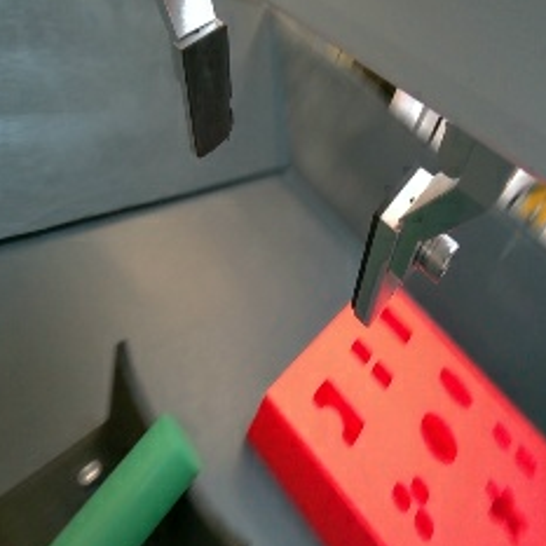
**Question:** Give me the depth of pixel (244, 41). Report lengths in inches.
**Answer:** About 22.0 in.

**Question:** Give the depth of pixel (383, 268) relative to the camera. Report lengths in inches.
**Answer:** About 4.4 in.

**Question:** How far into the scene is pixel (1, 483), counting from the camera (inches)?
**Answer:** About 8.7 in.

**Question:** Which is closer to the camera if you compare pixel (537, 193) and pixel (158, 331)?
**Answer:** Pixel (158, 331).

**Question:** Along the viewing direction, how far away is pixel (76, 99) (inches)?
**Answer:** About 14.5 in.

**Question:** Quick one: depth of pixel (48, 352) (inches)?
**Answer:** About 11.1 in.

